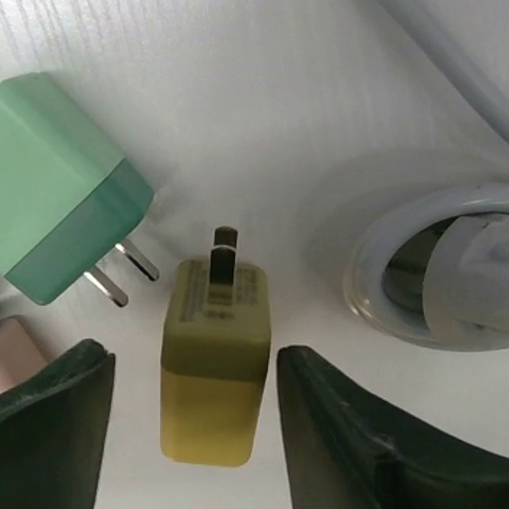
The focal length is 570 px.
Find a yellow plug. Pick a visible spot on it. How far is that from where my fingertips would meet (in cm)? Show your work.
Where the fingertips would meet: at (194, 356), depth ≈ 14.9 cm
Yellow plug: at (218, 325), depth ≈ 13.7 cm
Ahead = object depth − fingertip depth = 13.7 − 14.9 = -1.2 cm
Right of the fingertips ≈ 0.6 cm
Down from the fingertips ≈ -0.9 cm
Straight-line distance = √(ahead² + right² + down²) = √((-1.2)² + 0.6² + (-0.9)²) = 1.6 cm
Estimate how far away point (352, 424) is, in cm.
8.9
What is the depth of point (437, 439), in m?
0.08
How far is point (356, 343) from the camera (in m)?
0.18
